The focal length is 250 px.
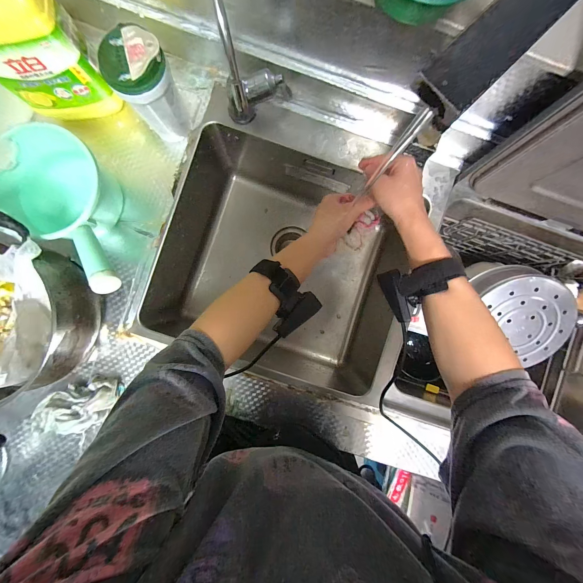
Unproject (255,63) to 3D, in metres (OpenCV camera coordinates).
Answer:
(-0.061, -0.386, 0.424)

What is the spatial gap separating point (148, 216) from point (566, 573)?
61.1cm

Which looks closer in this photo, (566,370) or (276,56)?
(276,56)

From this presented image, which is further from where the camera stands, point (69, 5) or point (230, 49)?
point (69, 5)

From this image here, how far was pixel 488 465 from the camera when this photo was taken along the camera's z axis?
0.679 ft

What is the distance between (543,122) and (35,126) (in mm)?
700

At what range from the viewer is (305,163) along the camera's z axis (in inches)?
19.83

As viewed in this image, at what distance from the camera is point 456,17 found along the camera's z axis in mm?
272

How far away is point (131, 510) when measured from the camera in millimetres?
141

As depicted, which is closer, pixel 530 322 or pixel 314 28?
pixel 314 28

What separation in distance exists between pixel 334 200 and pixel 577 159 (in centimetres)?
33.6

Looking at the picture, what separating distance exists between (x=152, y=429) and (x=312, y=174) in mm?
521

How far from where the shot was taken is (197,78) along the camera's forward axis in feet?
1.540

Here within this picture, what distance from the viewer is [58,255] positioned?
0.404 meters

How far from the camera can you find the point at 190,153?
1.526 feet

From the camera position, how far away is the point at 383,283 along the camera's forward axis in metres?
0.336

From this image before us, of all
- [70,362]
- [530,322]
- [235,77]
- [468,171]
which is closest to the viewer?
[235,77]

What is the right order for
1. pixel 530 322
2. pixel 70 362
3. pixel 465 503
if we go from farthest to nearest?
pixel 530 322 → pixel 70 362 → pixel 465 503

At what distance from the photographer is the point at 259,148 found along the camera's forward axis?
0.523 m

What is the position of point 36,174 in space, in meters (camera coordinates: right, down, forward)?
(-0.422, -0.193, 0.414)

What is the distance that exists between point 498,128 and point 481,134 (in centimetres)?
2.5

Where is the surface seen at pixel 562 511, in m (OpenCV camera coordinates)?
(0.181, 0.147, 0.167)

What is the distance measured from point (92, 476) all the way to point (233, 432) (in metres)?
0.345
